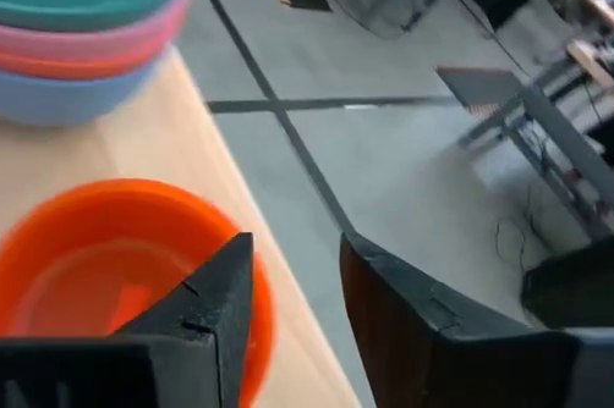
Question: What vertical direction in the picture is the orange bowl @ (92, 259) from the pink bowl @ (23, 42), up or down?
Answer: down

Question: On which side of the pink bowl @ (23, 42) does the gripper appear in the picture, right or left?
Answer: right

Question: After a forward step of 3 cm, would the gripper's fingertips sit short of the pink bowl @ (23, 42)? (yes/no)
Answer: yes

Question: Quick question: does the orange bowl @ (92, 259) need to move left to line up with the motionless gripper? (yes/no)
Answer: no

